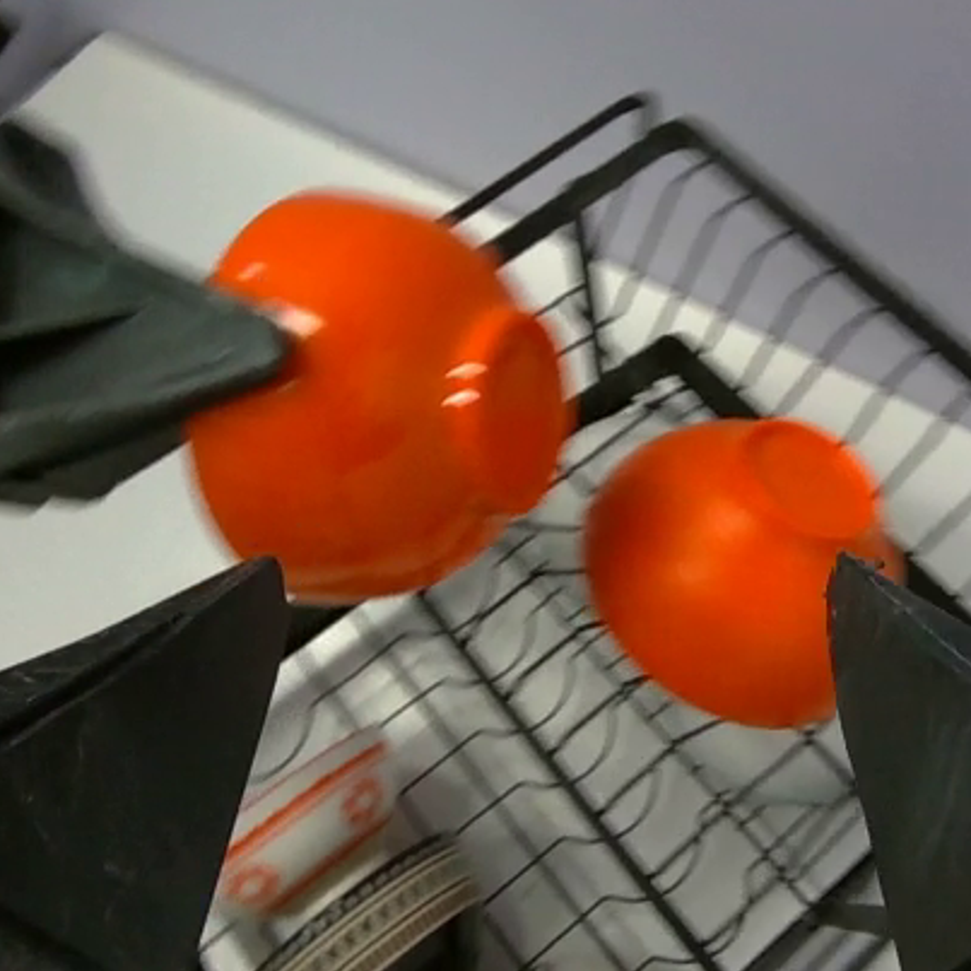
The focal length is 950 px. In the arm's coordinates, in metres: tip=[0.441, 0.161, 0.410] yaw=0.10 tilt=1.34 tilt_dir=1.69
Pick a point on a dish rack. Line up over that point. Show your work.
Dish rack: at (671, 854)
Where the gripper would land: (625, 830)
Offset right in the image ≈ 0.023 m
Offset up in the image ≈ -0.011 m
Image right, in the arm's axes = (cos(yaw), sin(yaw)) = (cos(0.10), sin(0.10)) = (0.995, 0.100)
Image up, in the arm's axes = (-sin(yaw), cos(yaw)) = (-0.100, 0.995)
Move = offset right × image right + offset up × image up = 0.023 × (0.995, 0.100) + (-0.011) × (-0.100, 0.995) = (0.024, -0.009) m
Target = tip + move = (0.441, 0.161) + (0.024, -0.009) = (0.465, 0.152) m
Length of the move = √(0.024² + (-0.009)²) = 0.026 m
Lined up to begin with (within 0.02 m)? 0.026 ≥ 0.02, so no
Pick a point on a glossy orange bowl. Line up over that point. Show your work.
Glossy orange bowl: at (719, 531)
Where the gripper would land: (625, 830)
Offset right in the image ≈ 0.036 m
Offset up in the image ≈ 0.059 m
Image right, in the arm's axes = (cos(yaw), sin(yaw)) = (cos(0.10), sin(0.10)) = (0.995, 0.100)
Image up, in the arm's axes = (-sin(yaw), cos(yaw)) = (-0.100, 0.995)
Move = offset right × image right + offset up × image up = 0.036 × (0.995, 0.100) + 0.059 × (-0.100, 0.995) = (0.030, 0.062) m
Target = tip + move = (0.441, 0.161) + (0.030, 0.062) = (0.471, 0.223) m
Length of the move = √(0.030² + 0.062²) = 0.069 m
Lined up to begin with (within 0.02 m)? 0.069 ≥ 0.02, so no
